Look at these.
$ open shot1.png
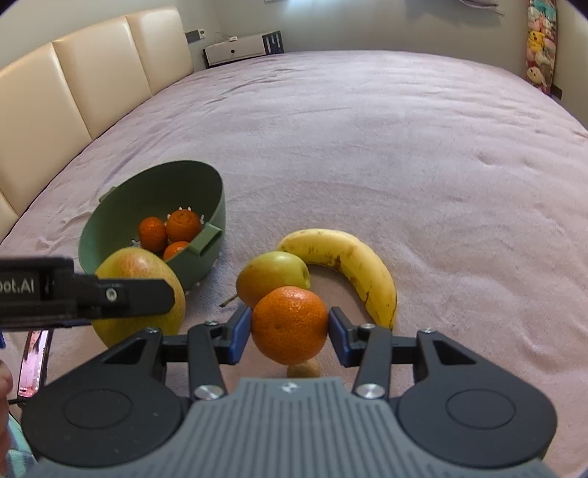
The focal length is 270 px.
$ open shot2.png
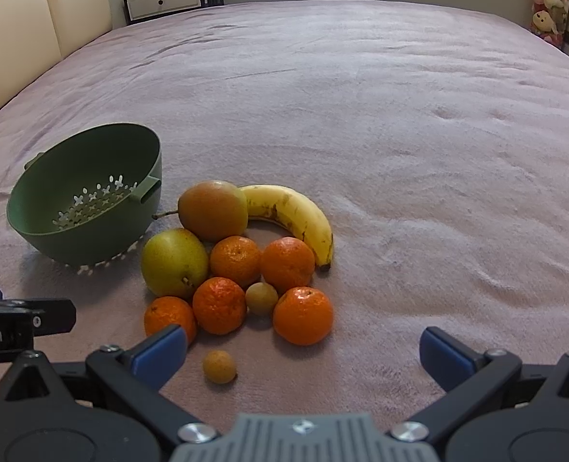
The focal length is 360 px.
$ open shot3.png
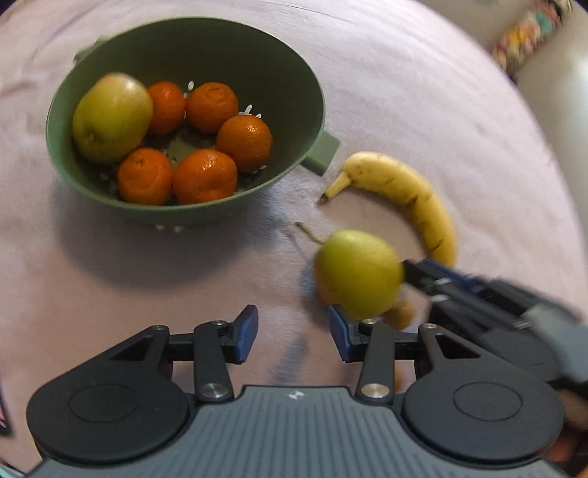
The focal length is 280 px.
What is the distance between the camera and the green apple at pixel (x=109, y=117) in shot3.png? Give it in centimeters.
13 centimetres
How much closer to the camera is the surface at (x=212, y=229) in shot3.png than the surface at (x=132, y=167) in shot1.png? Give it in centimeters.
37 centimetres
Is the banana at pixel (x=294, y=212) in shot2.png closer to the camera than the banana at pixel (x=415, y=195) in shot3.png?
no
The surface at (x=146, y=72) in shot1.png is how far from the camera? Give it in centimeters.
107 centimetres
